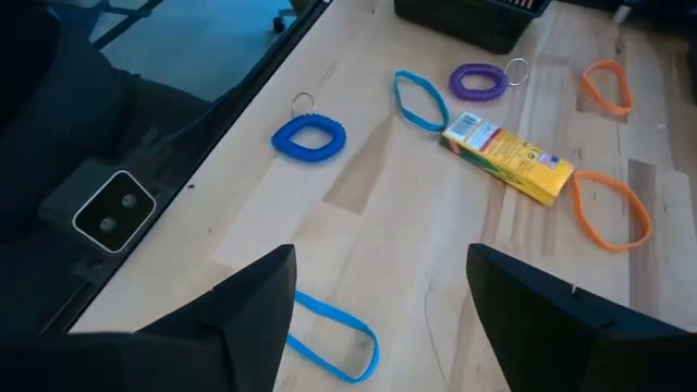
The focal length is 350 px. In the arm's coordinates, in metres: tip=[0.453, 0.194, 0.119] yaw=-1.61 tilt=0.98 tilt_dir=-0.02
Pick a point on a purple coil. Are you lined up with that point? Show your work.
Purple coil: pixel (482, 70)
Spot straight below the gripper: (379, 347)
Offset right in the picture ≈ 0.105 m
Offset up in the picture ≈ 0.243 m
Picture right, in the arm's axes = (cos(yaw), sin(yaw)) = (cos(-1.61), sin(-1.61)) = (-0.039, -0.999)
Picture up, in the arm's axes = (-sin(yaw), cos(yaw)) = (0.999, -0.039)
Move = offset right * picture right + offset up * picture up = 0.105 * (-0.039, -0.999) + 0.243 * (0.999, -0.039) = (0.239, -0.114) m
Goal = tip + move = (0.453, 0.194) + (0.239, -0.114) = (0.692, 0.080) m
Distance to move = sqrt(0.239^2 + (-0.114)^2) = 0.265 m
Lined up (within 0.02 m)? 0.265 >= 0.02, so no
